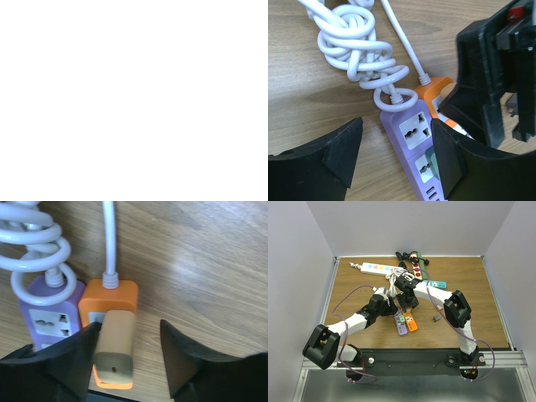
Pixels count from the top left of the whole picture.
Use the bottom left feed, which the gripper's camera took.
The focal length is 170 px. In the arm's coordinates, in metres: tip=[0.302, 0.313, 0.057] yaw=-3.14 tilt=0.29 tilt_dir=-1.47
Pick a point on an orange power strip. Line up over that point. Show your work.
Orange power strip: at (109, 296)
Spot straight below the gripper: (128, 324)
Error right in the image ≈ -0.016 m
Error up in the image ≈ 0.027 m
Image right, in the arm's axes = (cos(yaw), sin(yaw)) = (cos(-3.14), sin(-3.14)) = (-1.000, -0.002)
Image up, in the arm's axes = (-sin(yaw), cos(yaw)) = (0.002, -1.000)
Move = error right × image right + error up × image up = -0.016 × (-1.000, -0.002) + 0.027 × (0.002, -1.000) = (0.016, -0.027) m
Goal = tip + move = (0.302, 0.313) + (0.016, -0.027) = (0.318, 0.286) m
Length of the move = √(0.016² + (-0.027)²) = 0.031 m
Lined up to begin with (within 0.02 m)? 0.031 ≥ 0.02, so no
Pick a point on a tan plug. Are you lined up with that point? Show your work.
Tan plug: at (117, 343)
Spot straight below the gripper: (128, 324)
Error right in the image ≈ -0.005 m
Error up in the image ≈ 0.014 m (measured in the arm's xy plane; from this camera angle, the point appears below the landing spot)
Image right, in the arm's axes = (cos(yaw), sin(yaw)) = (cos(-3.14), sin(-3.14)) = (-1.000, -0.002)
Image up, in the arm's axes = (-sin(yaw), cos(yaw)) = (0.002, -1.000)
Move = error right × image right + error up × image up = -0.005 × (-1.000, -0.002) + 0.014 × (0.002, -1.000) = (0.005, -0.014) m
Goal = tip + move = (0.302, 0.313) + (0.005, -0.014) = (0.307, 0.299) m
Length of the move = √(0.005² + (-0.014)²) = 0.015 m
Lined up (within 0.02 m)? 0.015 < 0.02, so yes
